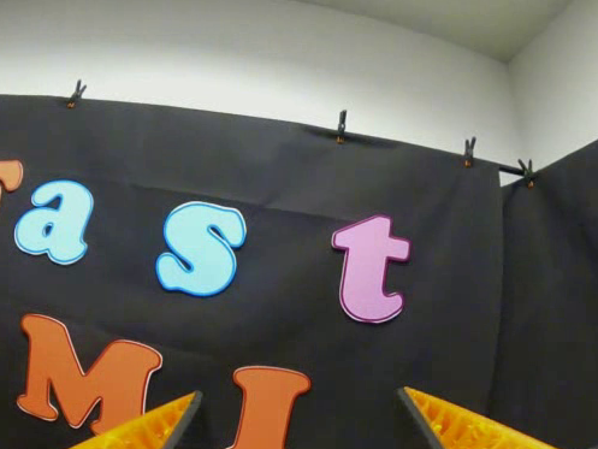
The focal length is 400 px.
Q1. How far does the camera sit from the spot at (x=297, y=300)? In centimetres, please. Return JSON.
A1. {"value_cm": 66.8}

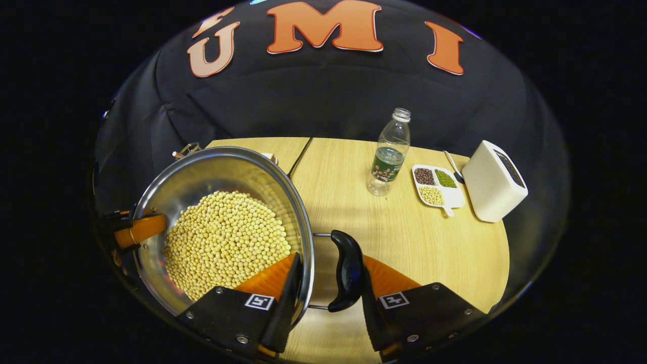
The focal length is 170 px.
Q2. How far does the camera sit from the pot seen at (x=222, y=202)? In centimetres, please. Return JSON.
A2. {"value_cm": 21.4}

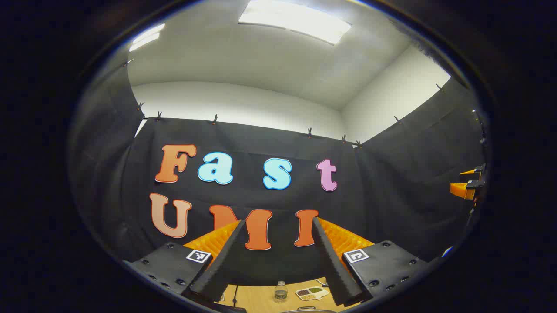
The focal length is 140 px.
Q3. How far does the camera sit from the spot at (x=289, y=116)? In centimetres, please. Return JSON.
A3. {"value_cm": 170.6}

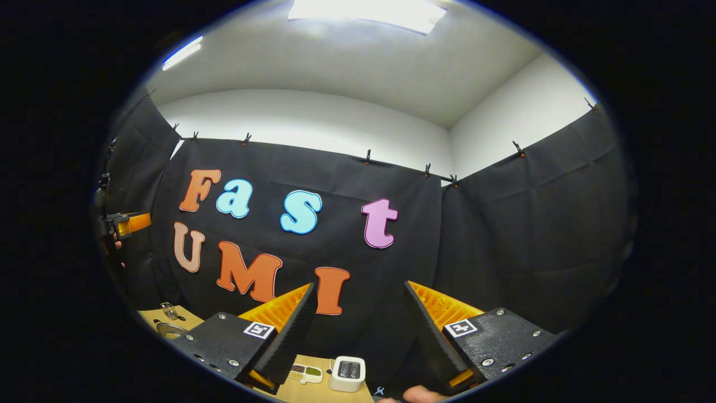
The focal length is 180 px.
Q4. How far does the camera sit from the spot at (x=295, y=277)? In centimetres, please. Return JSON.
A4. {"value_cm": 65.4}

